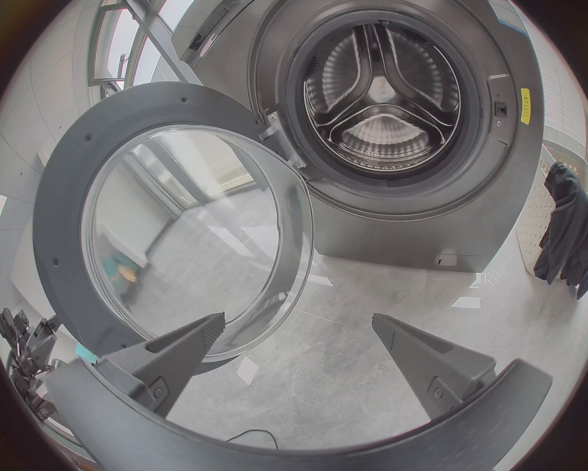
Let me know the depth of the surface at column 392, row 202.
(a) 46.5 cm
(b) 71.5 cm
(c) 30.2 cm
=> c
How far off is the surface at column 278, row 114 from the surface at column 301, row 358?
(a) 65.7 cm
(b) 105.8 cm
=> a
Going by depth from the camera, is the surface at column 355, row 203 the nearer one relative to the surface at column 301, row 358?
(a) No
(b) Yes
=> b
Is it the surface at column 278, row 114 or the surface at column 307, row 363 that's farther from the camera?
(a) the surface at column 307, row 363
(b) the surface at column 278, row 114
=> a
